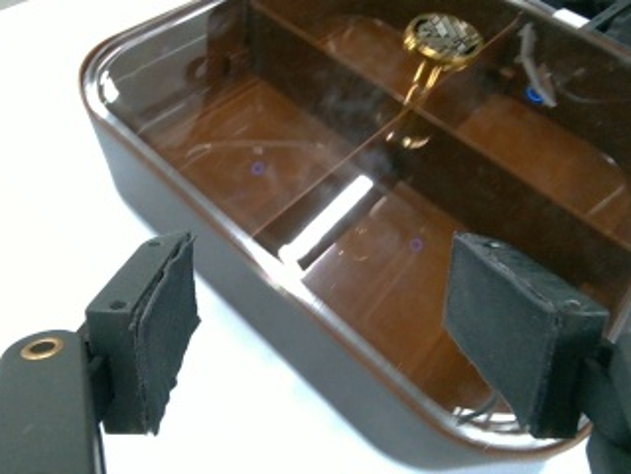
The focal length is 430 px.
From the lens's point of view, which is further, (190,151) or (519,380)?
(190,151)

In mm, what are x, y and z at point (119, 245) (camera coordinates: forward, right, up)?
(212, -101, -5)

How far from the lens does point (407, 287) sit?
0.224 meters

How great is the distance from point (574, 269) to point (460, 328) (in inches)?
5.76

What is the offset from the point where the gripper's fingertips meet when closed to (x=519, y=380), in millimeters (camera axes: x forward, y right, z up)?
(-34, 36, -18)

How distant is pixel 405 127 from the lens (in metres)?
0.228

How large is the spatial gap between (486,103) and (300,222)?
18.1cm

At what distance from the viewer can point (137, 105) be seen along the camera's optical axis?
237 millimetres

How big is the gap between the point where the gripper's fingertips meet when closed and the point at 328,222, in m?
0.114

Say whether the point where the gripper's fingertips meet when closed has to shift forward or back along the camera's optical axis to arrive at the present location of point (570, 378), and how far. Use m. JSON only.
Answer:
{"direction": "back", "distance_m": 0.041}

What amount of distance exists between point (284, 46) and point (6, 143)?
174 mm

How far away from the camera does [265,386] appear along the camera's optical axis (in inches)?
7.45

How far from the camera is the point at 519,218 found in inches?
8.71

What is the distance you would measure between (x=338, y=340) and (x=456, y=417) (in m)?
0.042

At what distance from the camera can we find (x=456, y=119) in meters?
0.284

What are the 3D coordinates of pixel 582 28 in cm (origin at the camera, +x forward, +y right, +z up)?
(26.5, 15.8, 12.4)

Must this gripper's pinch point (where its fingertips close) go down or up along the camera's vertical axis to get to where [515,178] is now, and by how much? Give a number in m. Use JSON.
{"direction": "up", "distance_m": 0.035}

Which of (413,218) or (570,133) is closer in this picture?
(413,218)

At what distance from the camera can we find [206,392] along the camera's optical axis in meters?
0.184

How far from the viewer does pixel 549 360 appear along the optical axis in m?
0.072

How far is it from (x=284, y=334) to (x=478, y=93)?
217mm

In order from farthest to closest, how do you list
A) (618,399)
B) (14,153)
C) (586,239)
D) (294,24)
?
(294,24) > (14,153) > (586,239) > (618,399)

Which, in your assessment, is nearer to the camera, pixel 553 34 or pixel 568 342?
pixel 568 342

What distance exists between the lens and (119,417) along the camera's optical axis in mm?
71

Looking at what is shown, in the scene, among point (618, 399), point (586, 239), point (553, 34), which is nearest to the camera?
point (618, 399)

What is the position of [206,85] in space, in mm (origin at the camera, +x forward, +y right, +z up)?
(269, -70, 97)

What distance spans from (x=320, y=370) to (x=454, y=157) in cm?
12.8
